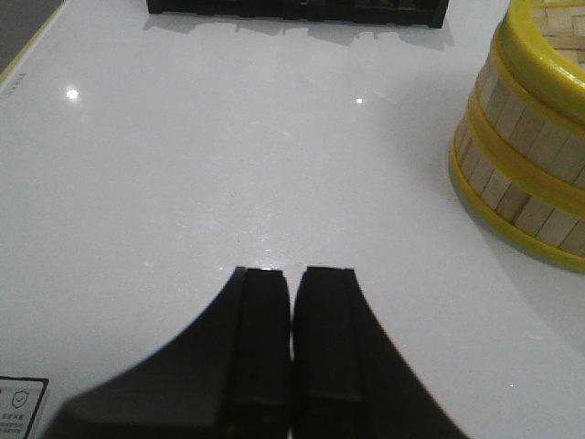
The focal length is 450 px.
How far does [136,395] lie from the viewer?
0.07 meters

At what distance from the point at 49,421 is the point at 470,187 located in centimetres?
36.0

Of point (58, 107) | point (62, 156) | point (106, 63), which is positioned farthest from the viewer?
point (106, 63)

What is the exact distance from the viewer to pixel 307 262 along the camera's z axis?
0.36 m

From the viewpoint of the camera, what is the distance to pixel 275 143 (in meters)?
0.46

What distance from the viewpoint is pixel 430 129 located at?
1.565ft

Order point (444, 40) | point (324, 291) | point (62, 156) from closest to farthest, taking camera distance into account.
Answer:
point (324, 291) < point (62, 156) < point (444, 40)

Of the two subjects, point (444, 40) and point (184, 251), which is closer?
point (184, 251)

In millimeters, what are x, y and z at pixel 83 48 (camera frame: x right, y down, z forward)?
(-261, -187, 563)

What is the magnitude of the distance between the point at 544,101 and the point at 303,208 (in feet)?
0.66

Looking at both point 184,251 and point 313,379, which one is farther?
point 184,251

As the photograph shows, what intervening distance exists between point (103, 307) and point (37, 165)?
178 millimetres

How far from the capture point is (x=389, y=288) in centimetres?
34.7

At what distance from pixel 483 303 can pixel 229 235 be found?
0.675 ft

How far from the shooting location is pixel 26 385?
11.46 inches

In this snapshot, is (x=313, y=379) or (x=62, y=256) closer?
(x=313, y=379)

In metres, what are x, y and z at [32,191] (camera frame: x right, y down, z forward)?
(-0.233, -0.007, 0.403)

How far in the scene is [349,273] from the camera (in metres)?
0.11

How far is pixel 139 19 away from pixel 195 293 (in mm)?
440

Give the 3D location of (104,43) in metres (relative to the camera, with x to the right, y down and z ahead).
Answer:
(-0.239, -0.197, 0.572)

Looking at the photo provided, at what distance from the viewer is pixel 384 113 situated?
19.45 inches

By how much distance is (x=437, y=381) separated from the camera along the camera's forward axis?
0.30m

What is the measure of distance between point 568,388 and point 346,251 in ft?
0.58
